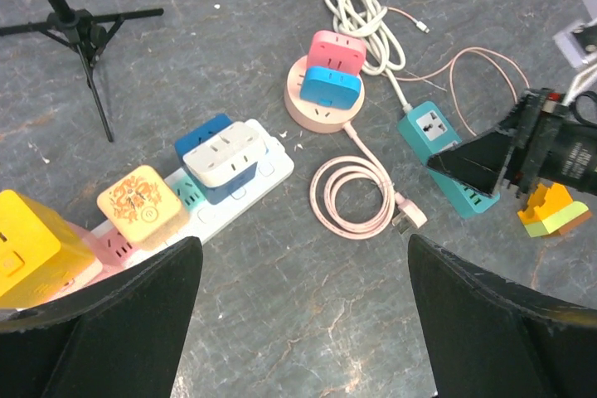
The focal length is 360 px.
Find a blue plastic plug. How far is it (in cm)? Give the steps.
Pixel: (330, 89)
Edges: (303, 80), (359, 96)
Span in the image = sqrt((359 - 303)**2 + (96 - 80)**2) = 58 px
True span ~ 6.4 cm
Depth = focal length * true span / span in the image = 360 * 6.4 / 58 = 39.7 cm
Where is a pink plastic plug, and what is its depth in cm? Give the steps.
Pixel: (337, 50)
Edges: (310, 49), (365, 56)
Span in the image = sqrt((365 - 310)**2 + (56 - 49)**2) = 55 px
True span ~ 6.4 cm
Depth = focal length * true span / span in the image = 360 * 6.4 / 55 = 41.9 cm
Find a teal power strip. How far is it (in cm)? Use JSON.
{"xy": [425, 128], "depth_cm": 46.4}
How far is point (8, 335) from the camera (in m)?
0.053
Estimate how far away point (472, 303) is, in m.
0.092
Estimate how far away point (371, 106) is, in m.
0.490
